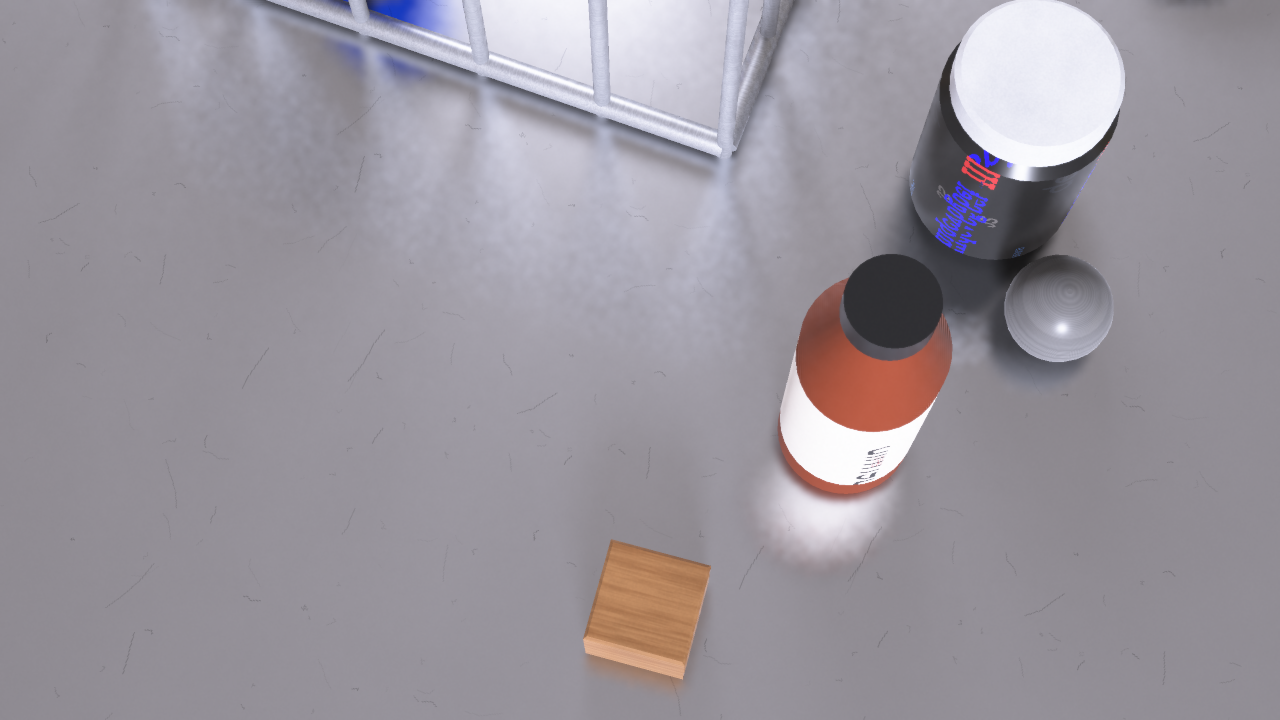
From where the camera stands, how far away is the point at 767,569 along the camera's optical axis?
727 millimetres

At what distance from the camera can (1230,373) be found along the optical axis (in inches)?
29.45

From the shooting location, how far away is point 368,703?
713 millimetres

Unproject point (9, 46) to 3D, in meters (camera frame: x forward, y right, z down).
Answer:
(0.787, -0.251, -0.125)

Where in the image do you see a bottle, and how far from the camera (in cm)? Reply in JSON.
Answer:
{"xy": [865, 375], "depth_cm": 61.6}

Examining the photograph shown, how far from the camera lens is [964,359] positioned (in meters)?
0.750

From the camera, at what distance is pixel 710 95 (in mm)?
781

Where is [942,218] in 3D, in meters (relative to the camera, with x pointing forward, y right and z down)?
(0.739, 0.113, -0.053)

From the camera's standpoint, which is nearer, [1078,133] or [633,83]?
[1078,133]

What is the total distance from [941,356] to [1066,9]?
0.137m

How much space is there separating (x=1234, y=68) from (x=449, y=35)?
31.2cm

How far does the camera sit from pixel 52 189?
30.32 inches

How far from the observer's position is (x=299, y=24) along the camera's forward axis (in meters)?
0.790

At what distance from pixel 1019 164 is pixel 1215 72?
157 millimetres

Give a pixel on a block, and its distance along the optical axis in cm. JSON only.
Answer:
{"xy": [646, 609], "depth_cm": 68.6}

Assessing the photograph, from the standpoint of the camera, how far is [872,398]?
624 millimetres

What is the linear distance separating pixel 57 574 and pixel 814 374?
0.295 metres

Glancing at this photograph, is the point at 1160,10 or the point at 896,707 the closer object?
the point at 896,707
